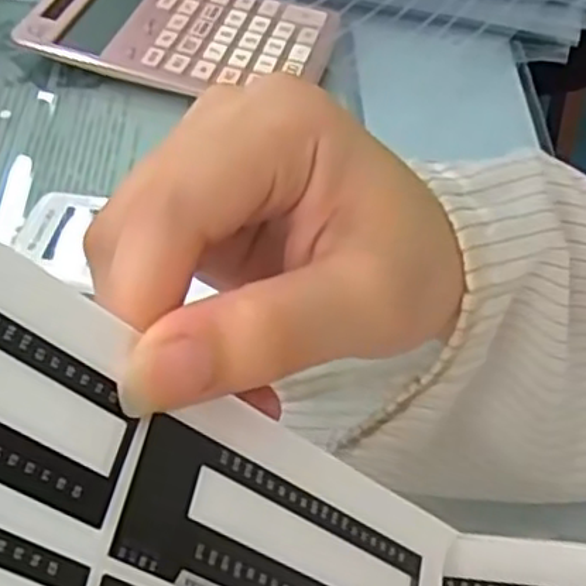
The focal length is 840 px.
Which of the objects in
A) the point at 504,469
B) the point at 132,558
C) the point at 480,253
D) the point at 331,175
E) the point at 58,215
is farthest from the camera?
the point at 58,215

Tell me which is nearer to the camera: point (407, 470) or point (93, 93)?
point (407, 470)

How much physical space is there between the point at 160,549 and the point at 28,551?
2.8 cm

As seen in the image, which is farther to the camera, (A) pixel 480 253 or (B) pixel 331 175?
(A) pixel 480 253

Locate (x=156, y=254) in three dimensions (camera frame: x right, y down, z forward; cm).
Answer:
(-2.8, -0.8, 16.7)

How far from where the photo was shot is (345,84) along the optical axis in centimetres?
48.7

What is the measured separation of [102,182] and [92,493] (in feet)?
0.96

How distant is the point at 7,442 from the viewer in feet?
0.47

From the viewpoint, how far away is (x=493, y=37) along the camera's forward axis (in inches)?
20.34

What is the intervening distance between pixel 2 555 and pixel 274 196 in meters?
0.09

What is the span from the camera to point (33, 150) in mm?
437

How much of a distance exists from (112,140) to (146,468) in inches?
12.35

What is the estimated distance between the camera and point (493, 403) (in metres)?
0.28

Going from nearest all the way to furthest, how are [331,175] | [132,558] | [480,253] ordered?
[132,558] → [331,175] → [480,253]

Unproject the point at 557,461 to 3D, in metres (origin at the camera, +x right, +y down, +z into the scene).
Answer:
(0.090, 0.057, 0.302)

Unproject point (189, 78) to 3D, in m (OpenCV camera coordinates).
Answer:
(-0.057, -0.119, 0.458)

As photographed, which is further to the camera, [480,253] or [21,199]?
[21,199]

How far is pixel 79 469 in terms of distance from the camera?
0.15 m

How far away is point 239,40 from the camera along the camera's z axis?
0.48 metres

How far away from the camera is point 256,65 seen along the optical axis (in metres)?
0.47

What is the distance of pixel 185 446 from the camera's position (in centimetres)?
17.2

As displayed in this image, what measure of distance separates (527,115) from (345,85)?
0.369 ft

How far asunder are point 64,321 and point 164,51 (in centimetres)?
34.8
